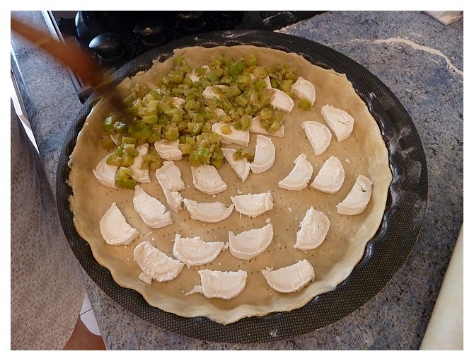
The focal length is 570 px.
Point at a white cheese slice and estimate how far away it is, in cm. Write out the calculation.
Position in the image: (290, 277)
Edges: (267, 281), (313, 272)
Apparent size = sqrt((313 - 267)^2 + (281 - 272)^2) = 47 px
Real size ≈ 4.3 cm
Depth = focal length * real size / apparent size = 570 * 4.3 / 47 = 52.1 cm
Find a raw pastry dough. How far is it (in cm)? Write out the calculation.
Position in the image: (281, 212)
Edges: (83, 238), (386, 167)
Apparent size = sqrt((386 - 83)^2 + (238 - 167)^2) = 311 px
Real size ≈ 30.2 cm
Depth = focal length * real size / apparent size = 570 * 30.2 / 311 = 55.4 cm
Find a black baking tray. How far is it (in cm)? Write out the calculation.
Position in the image: (376, 248)
Edges: (82, 265), (424, 161)
Apparent size = sqrt((424 - 82)^2 + (265 - 161)^2) = 357 px
Real size ≈ 32.9 cm
Depth = focal length * real size / apparent size = 570 * 32.9 / 357 = 52.5 cm
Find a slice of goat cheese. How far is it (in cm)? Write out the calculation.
Position in the image: (298, 175)
Edges: (287, 189), (308, 161)
Apparent size = sqrt((308 - 287)^2 + (189 - 161)^2) = 35 px
Real size ≈ 3.5 cm
Depth = focal length * real size / apparent size = 570 * 3.5 / 35 = 57.0 cm
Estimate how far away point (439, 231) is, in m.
0.550
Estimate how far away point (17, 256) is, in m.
0.509
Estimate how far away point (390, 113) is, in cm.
59.1
